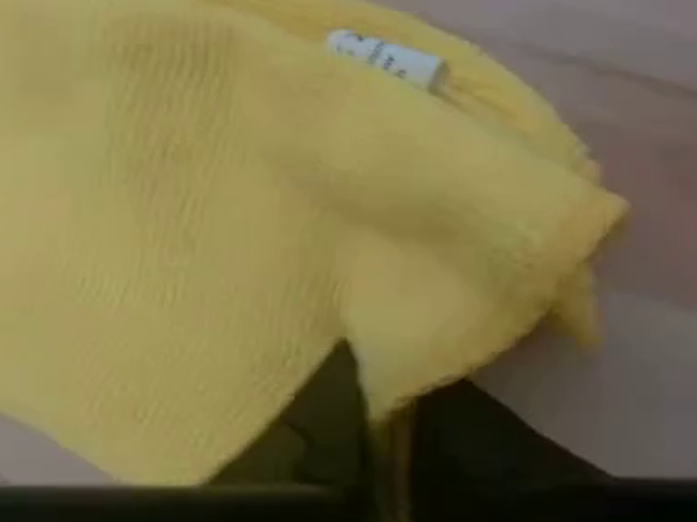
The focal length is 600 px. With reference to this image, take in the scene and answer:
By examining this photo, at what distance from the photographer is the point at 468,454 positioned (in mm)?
66

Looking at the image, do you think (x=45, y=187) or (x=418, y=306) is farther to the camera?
(x=45, y=187)

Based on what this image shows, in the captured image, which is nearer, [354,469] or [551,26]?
[354,469]

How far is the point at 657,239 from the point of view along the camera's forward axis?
4.14 inches

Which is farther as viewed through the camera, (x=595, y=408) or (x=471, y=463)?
(x=595, y=408)

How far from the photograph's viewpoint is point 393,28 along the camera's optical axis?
0.115m

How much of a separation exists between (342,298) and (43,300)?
68 millimetres

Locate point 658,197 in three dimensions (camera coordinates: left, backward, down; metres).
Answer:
(-0.053, -0.105, -0.011)

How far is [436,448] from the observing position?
0.228 ft

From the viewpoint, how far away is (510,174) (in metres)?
0.101

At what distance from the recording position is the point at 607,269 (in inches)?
4.20

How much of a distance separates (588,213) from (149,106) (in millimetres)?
86

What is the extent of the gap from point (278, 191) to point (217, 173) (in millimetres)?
14

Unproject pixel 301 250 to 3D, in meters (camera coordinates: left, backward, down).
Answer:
(0.009, -0.116, -0.002)

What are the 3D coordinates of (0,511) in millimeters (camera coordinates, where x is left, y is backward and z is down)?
(20, -34, 15)

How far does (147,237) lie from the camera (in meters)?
0.125

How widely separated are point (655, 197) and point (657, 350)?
26 mm

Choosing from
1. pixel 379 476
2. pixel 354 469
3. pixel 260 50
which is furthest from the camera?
pixel 260 50

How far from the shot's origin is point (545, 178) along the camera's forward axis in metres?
0.101

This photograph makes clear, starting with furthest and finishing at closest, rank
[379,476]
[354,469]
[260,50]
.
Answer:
[260,50], [379,476], [354,469]

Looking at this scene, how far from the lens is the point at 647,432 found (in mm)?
104

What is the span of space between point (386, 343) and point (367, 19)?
0.203 feet

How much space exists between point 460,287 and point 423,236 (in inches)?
0.44
